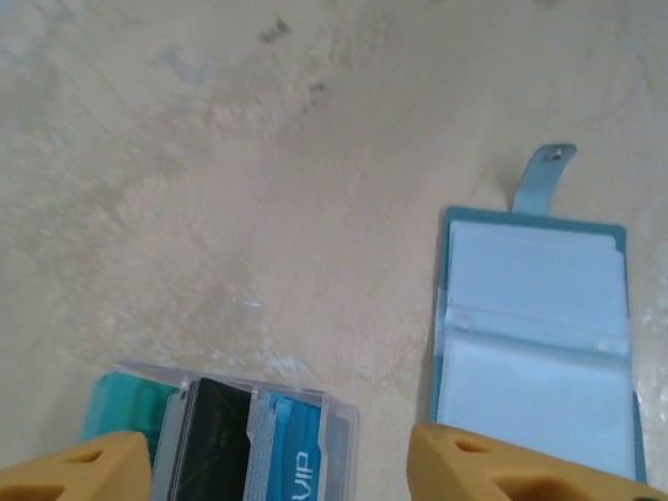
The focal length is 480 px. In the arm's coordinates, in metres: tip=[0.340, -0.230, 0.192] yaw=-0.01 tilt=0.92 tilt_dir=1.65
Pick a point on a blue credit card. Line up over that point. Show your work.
Blue credit card: pixel (292, 492)
Spot straight below the gripper: (310, 483)
Gap right in the picture ≈ -0.009 m
Gap up in the picture ≈ -0.004 m
Picture right, in the arm's axes = (cos(yaw), sin(yaw)) = (cos(-0.01), sin(-0.01)) = (1.000, -0.010)
Picture up, in the arm's axes = (-sin(yaw), cos(yaw)) = (0.010, 1.000)
Move = gap right × picture right + gap up × picture up = -0.009 × (1.000, -0.010) + (-0.004) × (0.010, 1.000) = (-0.009, -0.004) m
Target = tip + move = (0.340, -0.230) + (-0.009, -0.004) = (0.331, -0.234) m
Length of the move = √((-0.009)² + (-0.004)²) = 0.010 m
Already lined up (within 0.02 m)? 0.010 < 0.02, so yes
